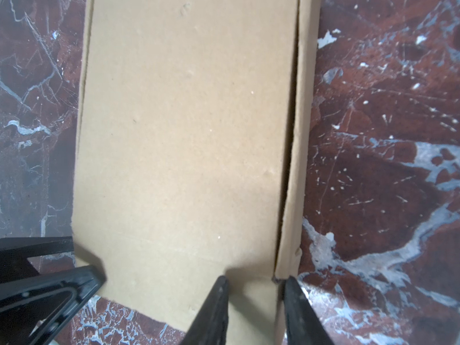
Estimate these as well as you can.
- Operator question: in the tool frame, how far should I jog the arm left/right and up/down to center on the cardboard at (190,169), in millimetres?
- Go 31 mm left and 44 mm up.
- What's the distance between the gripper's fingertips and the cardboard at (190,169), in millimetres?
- 62 mm in a straight line.
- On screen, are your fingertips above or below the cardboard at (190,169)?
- The fingertips appear below the cardboard at (190,169) in the picture.
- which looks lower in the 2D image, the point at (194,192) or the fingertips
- In the 2D image, the fingertips appear lower than the point at (194,192).
